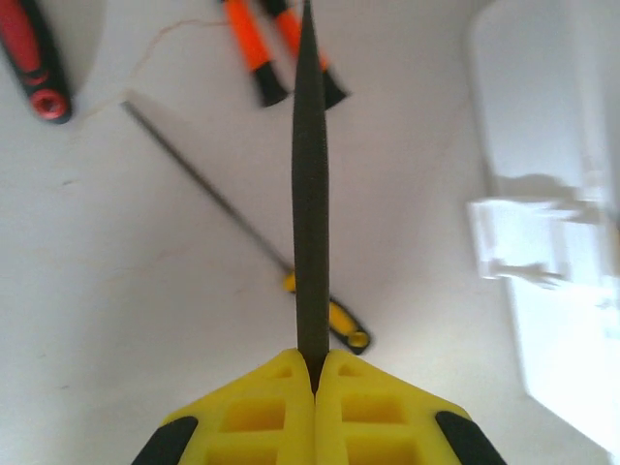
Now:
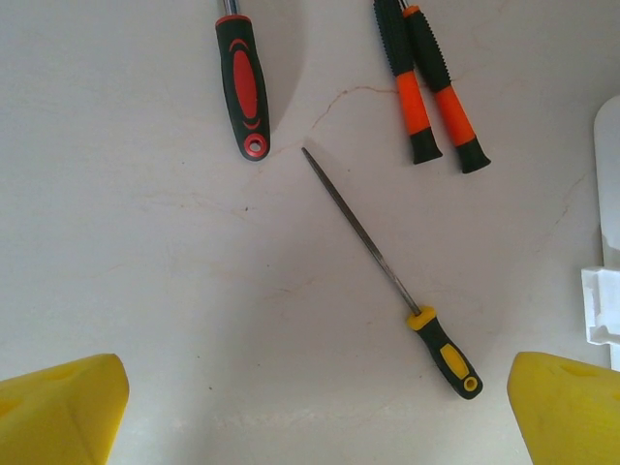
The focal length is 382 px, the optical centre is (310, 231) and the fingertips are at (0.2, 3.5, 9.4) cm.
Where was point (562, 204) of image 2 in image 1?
[442, 134]
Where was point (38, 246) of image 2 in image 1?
out of view
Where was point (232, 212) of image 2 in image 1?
[48, 189]
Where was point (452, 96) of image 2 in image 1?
[293, 21]
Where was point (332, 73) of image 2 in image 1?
[146, 6]
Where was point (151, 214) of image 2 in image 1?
out of view
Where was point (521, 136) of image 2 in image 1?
[386, 60]
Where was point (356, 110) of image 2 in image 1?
[184, 50]
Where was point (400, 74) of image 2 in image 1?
[226, 0]
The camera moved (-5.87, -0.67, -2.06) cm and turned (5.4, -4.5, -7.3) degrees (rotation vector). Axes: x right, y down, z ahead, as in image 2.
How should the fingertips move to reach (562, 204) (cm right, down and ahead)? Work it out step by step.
Same point in image 1: (442, 134)
Lens distortion: small
With the camera's turn undone = (442, 134) rotated by (-5.4, 4.5, 7.3) degrees = (483, 189)
Disparity in x = 483 − 562 = -79 px
Pixels from centre = 483 − 310 = 173 px
Depth = (focal length × move right − pixels from centre × move ahead) ÷ disparity = (382 × (-5.87) − 173 × (-2.06)) ÷ (-79) = (-2242.34 − (-356.38)) ÷ (-79) = -1885.96 ÷ (-79) = 23.9 cm
Right of the camera ≈ 16.0 cm
Down from the camera ≈ -1.7 cm
Offset = (right, down, depth) − fingertips = (16.0, -1.7, 23.9) − (0.2, 3.5, 9.4) = (15.8, -5.2, 14.5) cm
Between the fingers? no
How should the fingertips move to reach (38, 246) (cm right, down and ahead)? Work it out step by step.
Same point in image 1: out of view, so can't triangulate
Depth ≈ 18.1 cm
Right of the camera ≈ -13.1 cm
Down from the camera ≈ 0.7 cm
Offset = (right, down, depth) − fingertips = (-13.1, 0.7, 18.1) − (0.2, 3.5, 9.4) = (-13.3, -2.8, 8.7) cm
Between the fingers? no
